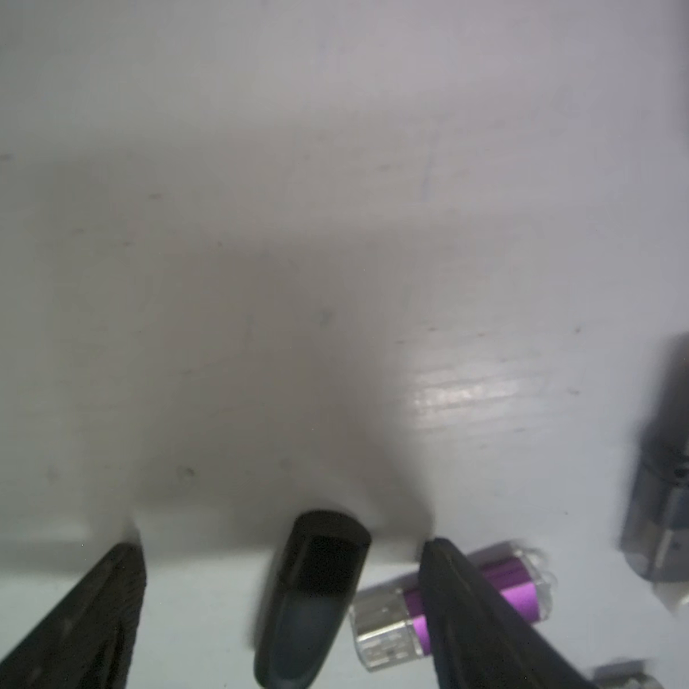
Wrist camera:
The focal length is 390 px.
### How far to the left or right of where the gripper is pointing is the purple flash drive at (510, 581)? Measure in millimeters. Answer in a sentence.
Relative to the jaws, the side-to-side position of the purple flash drive at (510, 581) is 54 millimeters right.

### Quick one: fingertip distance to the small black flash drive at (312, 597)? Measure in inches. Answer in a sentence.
Distance from the claw tips to the small black flash drive at (312, 597) is estimated at 0.4 inches.

